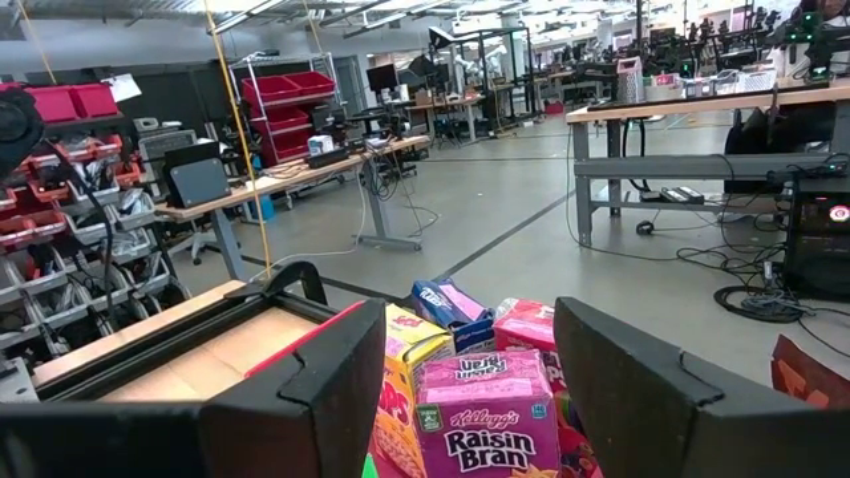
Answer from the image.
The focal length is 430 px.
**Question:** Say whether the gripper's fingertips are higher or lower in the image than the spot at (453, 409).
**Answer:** In the image, the gripper's fingertips appear higher than the spot at (453, 409).

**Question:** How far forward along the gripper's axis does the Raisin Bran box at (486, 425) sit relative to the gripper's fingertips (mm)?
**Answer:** 79 mm more.

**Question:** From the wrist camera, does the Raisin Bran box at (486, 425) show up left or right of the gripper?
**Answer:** Right, that's it.

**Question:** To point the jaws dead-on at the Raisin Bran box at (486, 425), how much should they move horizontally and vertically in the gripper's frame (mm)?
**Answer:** It's 20 mm to the right and 112 mm down in the gripper's frame.

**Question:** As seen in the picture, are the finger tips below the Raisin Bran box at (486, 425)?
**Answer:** No.

